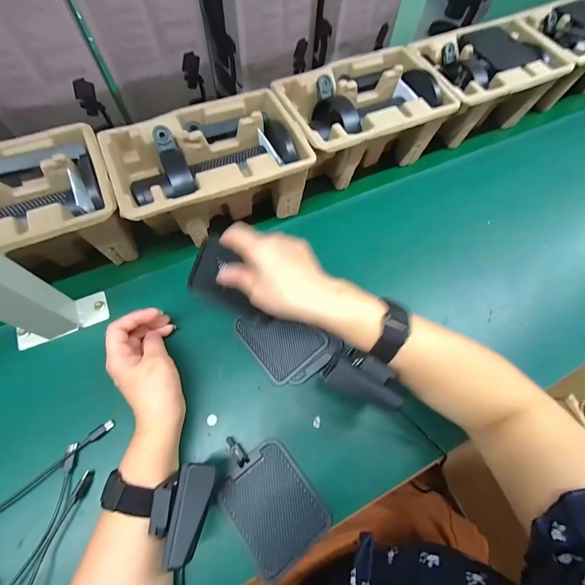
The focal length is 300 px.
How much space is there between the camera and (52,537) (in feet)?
0.918

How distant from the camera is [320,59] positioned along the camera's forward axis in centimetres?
52.0

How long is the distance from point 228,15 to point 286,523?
621 mm

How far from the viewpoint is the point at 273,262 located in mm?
274

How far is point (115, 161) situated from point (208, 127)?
0.120 m

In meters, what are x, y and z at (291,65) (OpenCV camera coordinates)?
(-0.001, -0.380, 0.507)

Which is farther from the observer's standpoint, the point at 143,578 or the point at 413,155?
the point at 413,155

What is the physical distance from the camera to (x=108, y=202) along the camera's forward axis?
0.319 meters

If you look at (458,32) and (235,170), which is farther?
(458,32)

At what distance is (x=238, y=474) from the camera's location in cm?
30.6

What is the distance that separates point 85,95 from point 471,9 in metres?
0.692

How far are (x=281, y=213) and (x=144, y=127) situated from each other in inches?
7.82

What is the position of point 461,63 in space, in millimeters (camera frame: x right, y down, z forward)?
(266, -362, 477)

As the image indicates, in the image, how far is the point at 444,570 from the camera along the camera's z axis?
20.6 centimetres

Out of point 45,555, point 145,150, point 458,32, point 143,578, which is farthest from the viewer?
point 458,32

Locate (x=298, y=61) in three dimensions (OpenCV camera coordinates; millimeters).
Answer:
(10, -388, 508)

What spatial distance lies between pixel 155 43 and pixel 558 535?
25.79 inches

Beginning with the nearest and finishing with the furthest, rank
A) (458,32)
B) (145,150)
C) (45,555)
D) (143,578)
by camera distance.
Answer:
(143,578) → (45,555) → (145,150) → (458,32)

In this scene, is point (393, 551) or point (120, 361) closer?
point (393, 551)

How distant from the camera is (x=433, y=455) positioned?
12.84 inches

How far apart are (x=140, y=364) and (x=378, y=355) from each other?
221 mm

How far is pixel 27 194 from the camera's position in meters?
0.353

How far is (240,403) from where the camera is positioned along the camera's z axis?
13.41 inches
